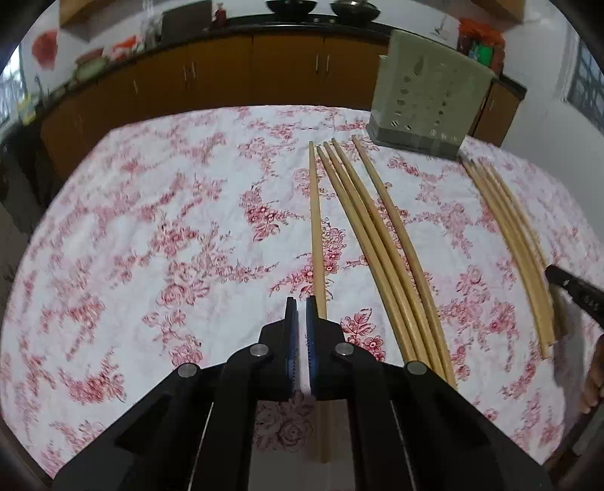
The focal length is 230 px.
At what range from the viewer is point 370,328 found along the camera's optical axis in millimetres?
130

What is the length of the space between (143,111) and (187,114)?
137.7 centimetres

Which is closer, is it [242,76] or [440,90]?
[440,90]

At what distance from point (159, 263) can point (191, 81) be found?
1.421 meters

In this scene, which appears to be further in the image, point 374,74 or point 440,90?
point 374,74

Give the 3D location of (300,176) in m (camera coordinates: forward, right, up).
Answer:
(0.206, -0.001, 0.062)

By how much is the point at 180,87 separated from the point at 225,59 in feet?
1.100

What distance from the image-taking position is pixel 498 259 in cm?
16.2

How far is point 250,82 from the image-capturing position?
3.523ft

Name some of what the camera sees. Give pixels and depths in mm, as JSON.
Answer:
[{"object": "holder", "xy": [426, 98], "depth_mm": 195}]

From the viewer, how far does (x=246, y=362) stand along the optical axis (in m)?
0.070

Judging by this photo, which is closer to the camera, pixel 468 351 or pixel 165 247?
pixel 468 351

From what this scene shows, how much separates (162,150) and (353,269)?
0.845ft

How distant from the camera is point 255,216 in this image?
0.575 feet

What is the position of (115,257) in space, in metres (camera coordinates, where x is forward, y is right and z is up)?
(0.146, -0.151, -0.010)

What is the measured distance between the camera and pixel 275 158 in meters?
0.222

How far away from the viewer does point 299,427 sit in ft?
0.309

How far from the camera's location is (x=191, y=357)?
0.112m
